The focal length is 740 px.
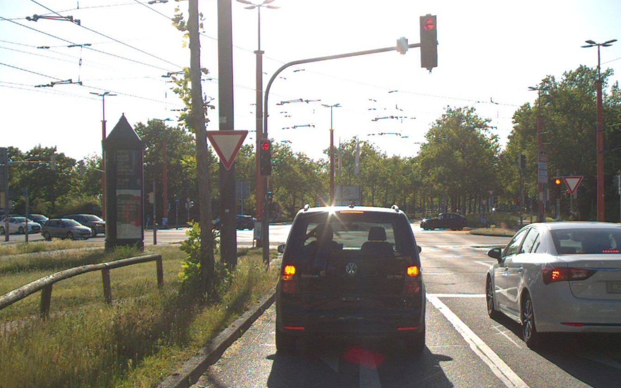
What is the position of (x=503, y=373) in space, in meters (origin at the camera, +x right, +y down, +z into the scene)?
(1.92, 1.71, 7.26)

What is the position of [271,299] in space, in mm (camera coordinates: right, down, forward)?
(-675, 1743, 12833)

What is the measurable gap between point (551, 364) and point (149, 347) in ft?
13.6

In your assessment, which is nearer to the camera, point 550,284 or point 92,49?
point 550,284

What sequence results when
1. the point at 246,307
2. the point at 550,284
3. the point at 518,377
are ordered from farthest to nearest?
the point at 246,307 > the point at 550,284 > the point at 518,377

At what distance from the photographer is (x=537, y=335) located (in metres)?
8.58

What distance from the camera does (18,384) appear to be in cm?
548

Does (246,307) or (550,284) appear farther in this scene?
(246,307)

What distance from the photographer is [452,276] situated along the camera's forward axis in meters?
19.2

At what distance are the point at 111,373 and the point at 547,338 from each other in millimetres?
5189

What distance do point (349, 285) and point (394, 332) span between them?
2.24ft

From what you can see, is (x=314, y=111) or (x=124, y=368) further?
(x=314, y=111)

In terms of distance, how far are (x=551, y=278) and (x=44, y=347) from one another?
530 centimetres

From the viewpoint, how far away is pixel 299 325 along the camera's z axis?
798cm

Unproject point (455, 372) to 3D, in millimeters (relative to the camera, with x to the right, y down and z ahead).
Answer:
(1441, 1697, 7315)

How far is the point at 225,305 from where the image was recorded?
37.5 feet

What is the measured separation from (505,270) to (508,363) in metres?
3.01

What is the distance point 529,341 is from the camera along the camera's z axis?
9.06 metres

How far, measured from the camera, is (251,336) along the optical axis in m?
9.67

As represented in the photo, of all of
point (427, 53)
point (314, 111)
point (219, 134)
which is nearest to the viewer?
point (219, 134)

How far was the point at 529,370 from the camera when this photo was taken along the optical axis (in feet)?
24.1

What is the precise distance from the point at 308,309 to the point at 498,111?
91.1 ft

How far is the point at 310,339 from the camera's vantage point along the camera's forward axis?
318 inches
